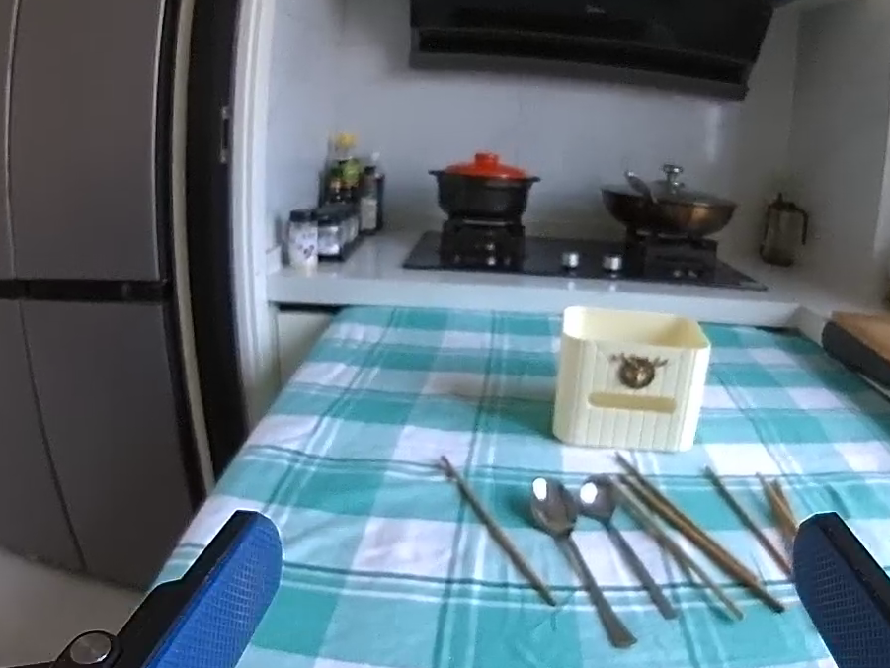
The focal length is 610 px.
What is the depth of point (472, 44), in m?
1.39
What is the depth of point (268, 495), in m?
0.52
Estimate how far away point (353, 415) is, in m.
0.70
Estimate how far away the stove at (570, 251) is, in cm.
142.9
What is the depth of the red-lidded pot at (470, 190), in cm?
133.9
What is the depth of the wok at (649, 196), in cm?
137.8
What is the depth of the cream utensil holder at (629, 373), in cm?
66.8
